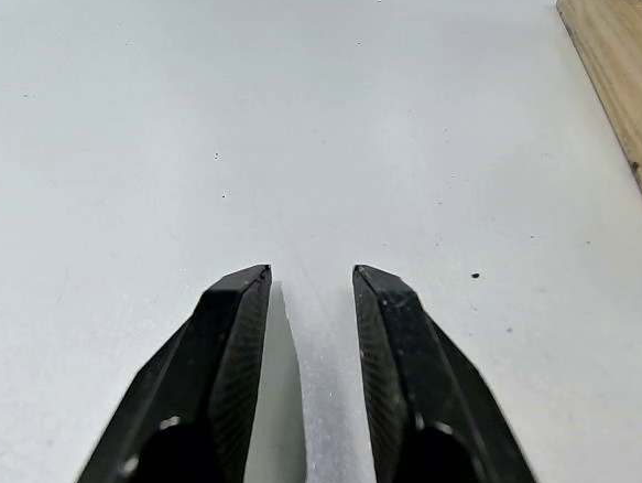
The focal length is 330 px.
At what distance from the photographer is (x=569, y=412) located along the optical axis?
83 millimetres

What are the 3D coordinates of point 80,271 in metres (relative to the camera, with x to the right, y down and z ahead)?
(-0.081, 0.010, 0.113)

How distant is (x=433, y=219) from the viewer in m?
0.123

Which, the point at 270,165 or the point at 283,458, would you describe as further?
the point at 270,165

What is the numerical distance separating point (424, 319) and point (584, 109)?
16.3 cm

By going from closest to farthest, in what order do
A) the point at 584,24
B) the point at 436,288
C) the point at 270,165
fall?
the point at 436,288
the point at 270,165
the point at 584,24

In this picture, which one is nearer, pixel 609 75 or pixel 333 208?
pixel 333 208

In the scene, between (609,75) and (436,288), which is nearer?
(436,288)

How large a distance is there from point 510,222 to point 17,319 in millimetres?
168

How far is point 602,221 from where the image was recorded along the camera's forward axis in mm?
122

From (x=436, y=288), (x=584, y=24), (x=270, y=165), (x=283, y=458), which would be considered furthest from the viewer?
(x=584, y=24)

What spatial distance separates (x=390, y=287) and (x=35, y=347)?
0.104m

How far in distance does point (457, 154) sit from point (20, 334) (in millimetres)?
170

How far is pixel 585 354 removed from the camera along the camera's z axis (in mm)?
93

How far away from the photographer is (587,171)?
0.453 ft

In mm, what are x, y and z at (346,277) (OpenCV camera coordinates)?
(8, 12, 108)

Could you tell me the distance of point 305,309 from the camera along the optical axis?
0.333ft

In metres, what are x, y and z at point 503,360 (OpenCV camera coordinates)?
(0.051, 0.033, 0.092)

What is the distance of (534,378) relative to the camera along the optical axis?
8.8 centimetres

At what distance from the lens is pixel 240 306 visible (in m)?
0.076

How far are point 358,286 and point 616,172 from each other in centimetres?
12.3

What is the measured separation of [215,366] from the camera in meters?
0.060

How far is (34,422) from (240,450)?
0.057 meters
